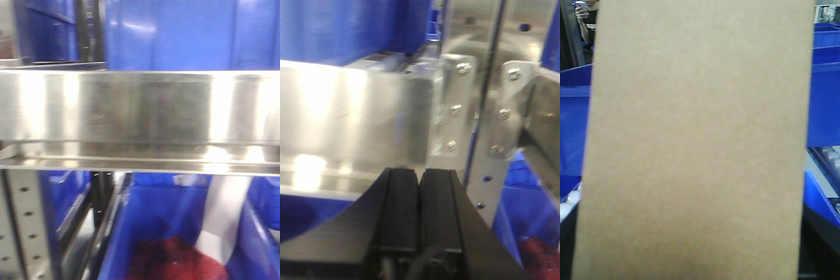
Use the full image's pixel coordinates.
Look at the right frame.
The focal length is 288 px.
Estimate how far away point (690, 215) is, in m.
0.075
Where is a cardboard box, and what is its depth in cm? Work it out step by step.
Pixel: (695, 140)
Edge pixels: (587, 133), (805, 147)
Size in the image = sqrt((805 - 587)^2 + (147 - 133)^2) = 218 px
Physical size: about 5.8 cm
Distance from the camera = focal length * physical size / size in the image = 288 * 5.8 / 218 = 7.7 cm
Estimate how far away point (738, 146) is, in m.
0.074
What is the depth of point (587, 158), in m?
0.078
